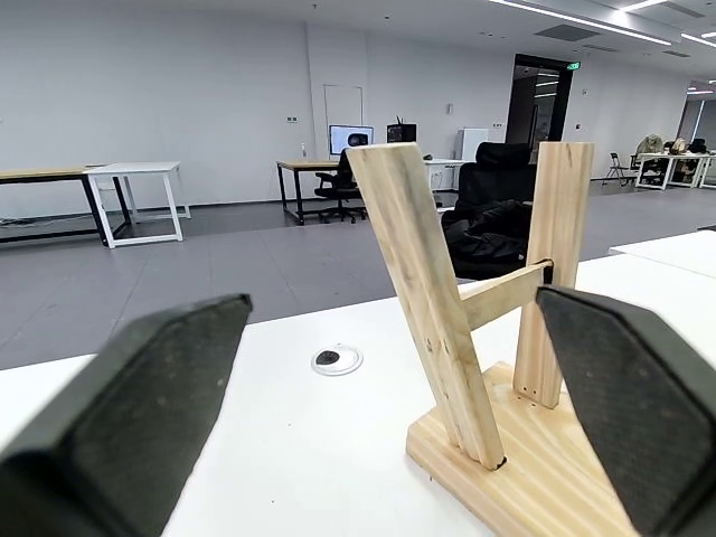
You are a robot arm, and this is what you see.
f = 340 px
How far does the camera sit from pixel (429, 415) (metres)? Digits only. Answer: 0.294
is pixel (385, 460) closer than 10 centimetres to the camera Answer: No
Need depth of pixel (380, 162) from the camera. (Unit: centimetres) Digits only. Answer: 17.3
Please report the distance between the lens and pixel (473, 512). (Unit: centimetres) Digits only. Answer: 23.7
